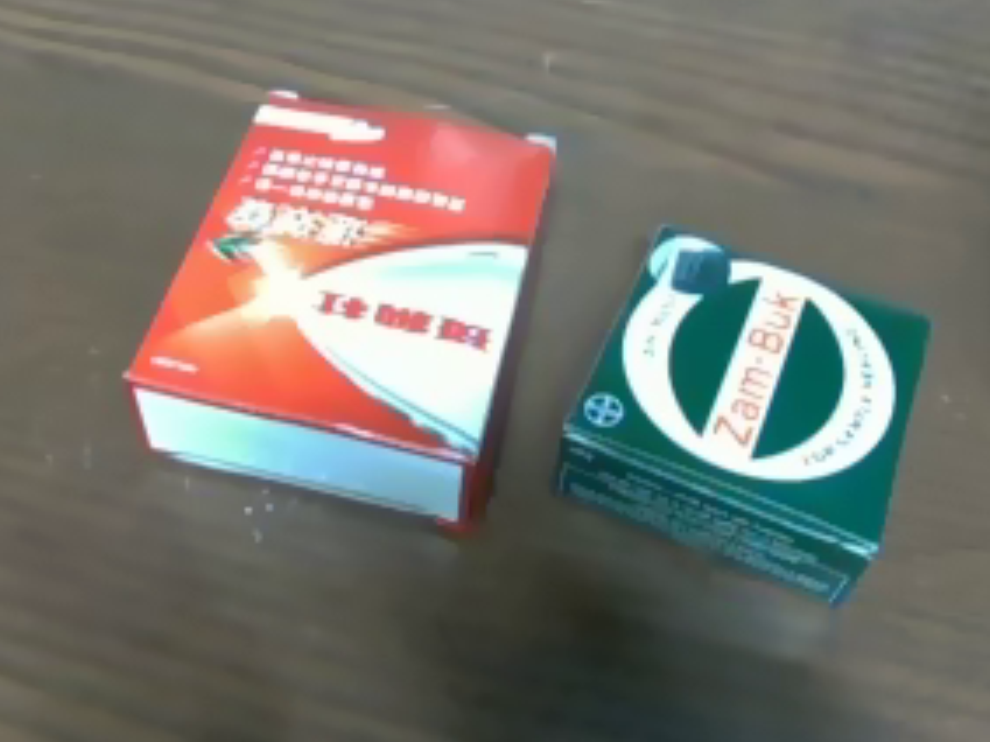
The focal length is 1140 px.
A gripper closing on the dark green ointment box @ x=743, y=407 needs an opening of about 0.061 m.
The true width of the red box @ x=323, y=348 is 0.069 m.
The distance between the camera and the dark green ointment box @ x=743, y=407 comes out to 0.226 m.
